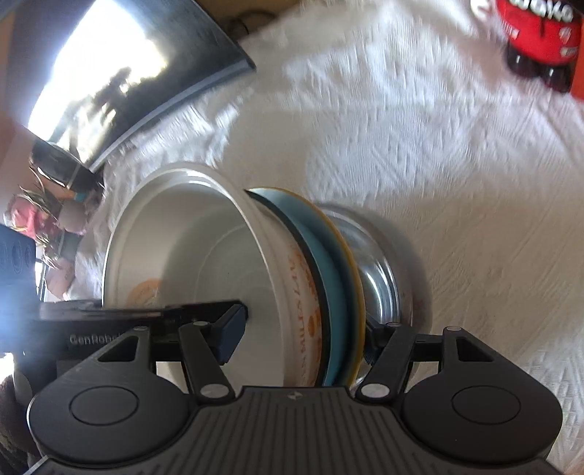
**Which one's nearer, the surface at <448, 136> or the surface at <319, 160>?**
surface at <448, 136>

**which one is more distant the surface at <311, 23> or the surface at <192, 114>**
surface at <192, 114>

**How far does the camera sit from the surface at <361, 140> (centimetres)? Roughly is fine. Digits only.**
27

